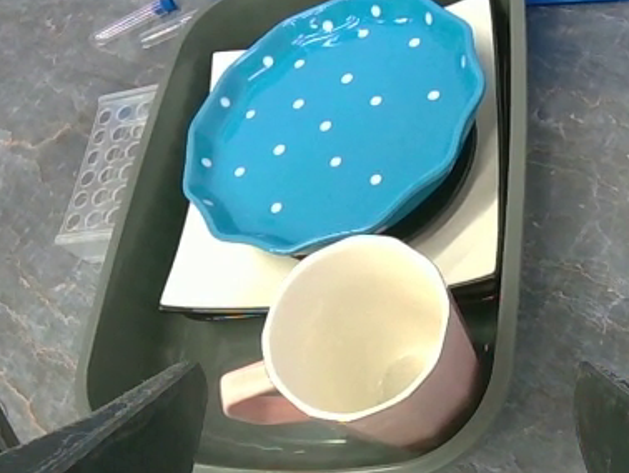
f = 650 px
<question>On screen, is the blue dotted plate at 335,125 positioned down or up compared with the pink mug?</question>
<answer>Up.</answer>
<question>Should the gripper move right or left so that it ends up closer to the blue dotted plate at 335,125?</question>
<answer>Left.</answer>
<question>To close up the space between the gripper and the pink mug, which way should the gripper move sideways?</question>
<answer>Left.</answer>
